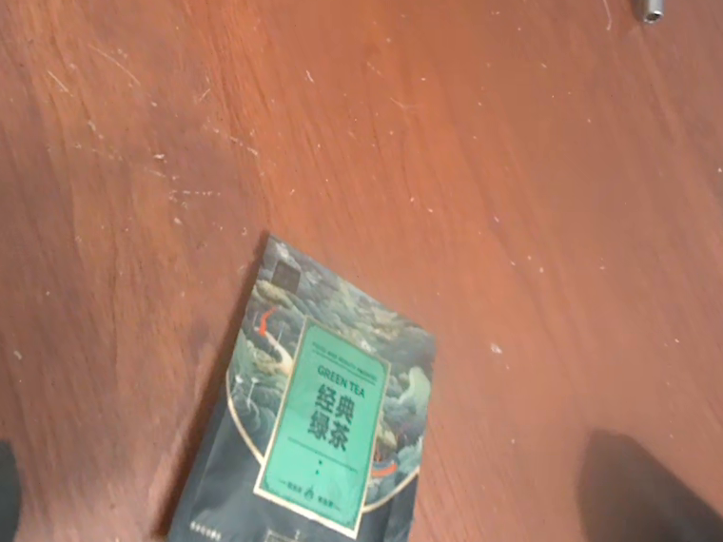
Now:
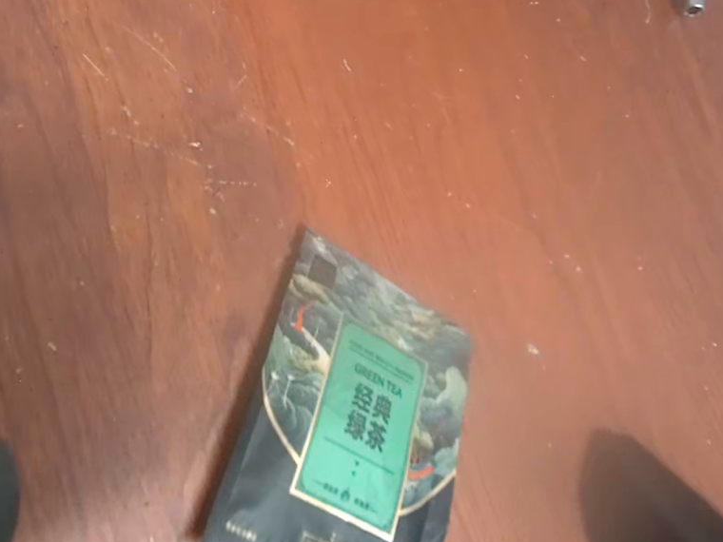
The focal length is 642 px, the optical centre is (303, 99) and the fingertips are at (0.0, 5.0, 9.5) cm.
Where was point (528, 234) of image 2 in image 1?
[490, 237]
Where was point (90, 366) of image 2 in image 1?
[56, 373]
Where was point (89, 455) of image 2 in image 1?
[55, 461]
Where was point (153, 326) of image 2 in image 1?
[118, 333]
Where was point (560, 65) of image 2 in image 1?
[522, 72]
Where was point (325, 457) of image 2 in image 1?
[288, 457]
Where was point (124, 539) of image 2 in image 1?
[89, 541]
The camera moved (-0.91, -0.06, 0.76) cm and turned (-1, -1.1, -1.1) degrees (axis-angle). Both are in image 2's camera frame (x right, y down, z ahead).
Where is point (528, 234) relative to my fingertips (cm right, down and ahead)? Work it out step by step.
In image 1: (490, 237)
Lens distortion: small
Without the rotation = (490, 237) rotated by (1, 1.1, 1.1) degrees = (500, 230)
Shift in x = 500 - 528 = -28 px
Pixels from centre = 500 - 303 = 197 px
Depth = (focal length * move right - pixels from centre * move ahead) / shift = (642 * (-0.91) - 197 * 0.76) / (-28) = (-584.22 - 149.72) / (-28) = -733.94 / (-28) = 26.2 cm
Right of the camera: about 9.2 cm
Down from the camera: about 5.1 cm
Offset = (right, down, depth) - fingertips = (9.2, 5.1, 26.2) - (0.0, 5.0, 9.5) = (9.2, 0.1, 16.7) cm
Would closing now pinch that exact spot? no
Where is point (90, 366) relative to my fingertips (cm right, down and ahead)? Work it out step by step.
In image 1: (56, 373)
Lens distortion: small
Without the rotation = (56, 373) rotated by (1, 1.1, 1.1) degrees = (67, 353)
Shift in x = 67 - 90 = -23 px
Pixels from centre = 67 - 303 = -236 px
Depth = (focal length * move right - pixels from centre * move ahead) / shift = (642 * (-0.91) - (-236) * 0.76) / (-23) = (-584.22 - (-179.36)) / (-23) = -404.86 / (-23) = 17.6 cm
Right of the camera: about -5.8 cm
Down from the camera: about 6.8 cm
Offset = (right, down, depth) - fingertips = (-5.8, 6.8, 17.6) - (0.0, 5.0, 9.5) = (-5.8, 1.8, 8.1) cm
Would closing now pinch that exact spot? no
